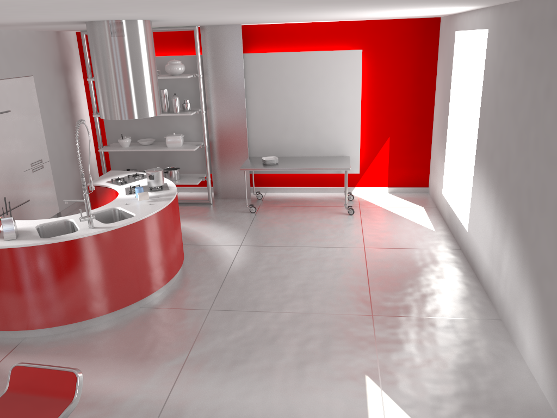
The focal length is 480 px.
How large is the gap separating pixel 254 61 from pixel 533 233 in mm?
4760

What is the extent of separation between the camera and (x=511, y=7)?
403 cm

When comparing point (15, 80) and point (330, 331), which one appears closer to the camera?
point (330, 331)

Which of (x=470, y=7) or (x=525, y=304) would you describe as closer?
(x=525, y=304)

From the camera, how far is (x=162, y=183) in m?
5.24

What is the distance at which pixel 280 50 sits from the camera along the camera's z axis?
23.7 ft

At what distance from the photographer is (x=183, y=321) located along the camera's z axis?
14.3ft

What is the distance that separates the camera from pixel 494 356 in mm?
3736

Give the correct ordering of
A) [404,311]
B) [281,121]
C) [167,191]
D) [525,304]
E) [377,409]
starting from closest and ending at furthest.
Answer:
[377,409]
[525,304]
[404,311]
[167,191]
[281,121]

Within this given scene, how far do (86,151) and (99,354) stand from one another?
4.74 metres

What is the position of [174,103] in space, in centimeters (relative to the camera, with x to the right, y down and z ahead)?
(-148, -150, 685)

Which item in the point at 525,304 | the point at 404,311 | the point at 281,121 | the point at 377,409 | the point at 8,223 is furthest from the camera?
the point at 281,121

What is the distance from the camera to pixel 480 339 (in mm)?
3948

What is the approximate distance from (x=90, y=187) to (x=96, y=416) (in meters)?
1.87

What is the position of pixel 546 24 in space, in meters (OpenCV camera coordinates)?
(1.85, -1.28, 3.34)

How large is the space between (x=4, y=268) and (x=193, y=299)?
1659mm

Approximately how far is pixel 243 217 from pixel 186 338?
2.94 meters

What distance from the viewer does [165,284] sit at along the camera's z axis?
4824 mm

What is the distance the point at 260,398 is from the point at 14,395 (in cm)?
159

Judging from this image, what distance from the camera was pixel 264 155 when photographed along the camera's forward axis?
7482 mm

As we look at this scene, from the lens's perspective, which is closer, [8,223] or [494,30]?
[8,223]

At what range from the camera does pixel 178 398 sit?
3410 mm

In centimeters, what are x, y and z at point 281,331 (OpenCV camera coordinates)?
(3, 105, 415)
